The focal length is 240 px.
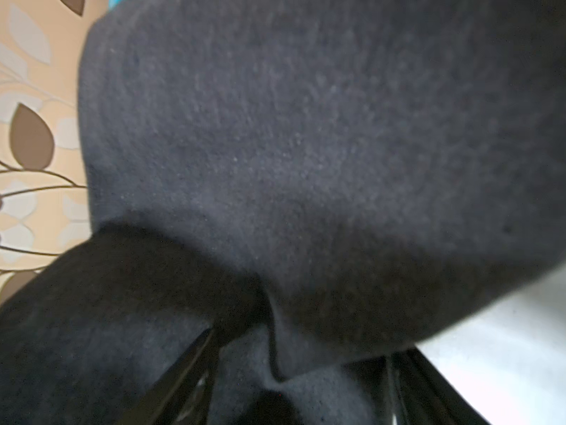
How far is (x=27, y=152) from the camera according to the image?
458 mm

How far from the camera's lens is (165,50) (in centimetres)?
7.4

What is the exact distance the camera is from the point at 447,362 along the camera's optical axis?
0.393 ft

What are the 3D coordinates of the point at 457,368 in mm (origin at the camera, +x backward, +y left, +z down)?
(-117, -89, 74)

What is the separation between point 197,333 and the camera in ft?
0.327

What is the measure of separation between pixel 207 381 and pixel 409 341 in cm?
7.3

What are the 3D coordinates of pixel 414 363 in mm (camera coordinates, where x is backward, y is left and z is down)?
(-72, -41, 43)

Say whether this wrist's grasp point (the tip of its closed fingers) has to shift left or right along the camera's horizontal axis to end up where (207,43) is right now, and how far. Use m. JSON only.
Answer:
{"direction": "left", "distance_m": 0.026}

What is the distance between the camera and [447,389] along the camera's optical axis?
0.063m

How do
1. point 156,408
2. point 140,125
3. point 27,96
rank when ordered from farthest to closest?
point 27,96
point 140,125
point 156,408

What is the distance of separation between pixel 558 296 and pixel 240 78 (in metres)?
0.150

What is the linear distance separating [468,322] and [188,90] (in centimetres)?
15.5

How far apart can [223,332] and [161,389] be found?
3.5 cm

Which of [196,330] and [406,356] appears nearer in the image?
[406,356]

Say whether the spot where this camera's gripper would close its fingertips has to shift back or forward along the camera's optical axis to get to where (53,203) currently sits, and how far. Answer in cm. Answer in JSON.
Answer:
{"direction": "forward", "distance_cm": 40.5}

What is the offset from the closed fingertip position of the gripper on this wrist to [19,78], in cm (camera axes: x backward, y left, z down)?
(-33.4, 45.3, -26.2)

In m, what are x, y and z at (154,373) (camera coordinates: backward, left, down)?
(-0.100, 0.051, 0.060)

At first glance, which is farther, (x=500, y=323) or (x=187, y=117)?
(x=500, y=323)

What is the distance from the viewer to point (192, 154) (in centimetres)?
8.5

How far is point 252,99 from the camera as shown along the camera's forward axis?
0.211ft

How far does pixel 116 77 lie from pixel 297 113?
7.3cm

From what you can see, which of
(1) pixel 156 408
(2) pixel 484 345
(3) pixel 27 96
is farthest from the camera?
(3) pixel 27 96

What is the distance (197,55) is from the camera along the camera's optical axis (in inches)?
2.73

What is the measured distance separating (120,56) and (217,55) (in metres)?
0.044

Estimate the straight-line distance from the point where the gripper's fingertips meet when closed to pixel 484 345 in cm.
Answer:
9.5

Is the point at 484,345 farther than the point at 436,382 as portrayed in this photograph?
Yes

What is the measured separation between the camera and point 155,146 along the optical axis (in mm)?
90
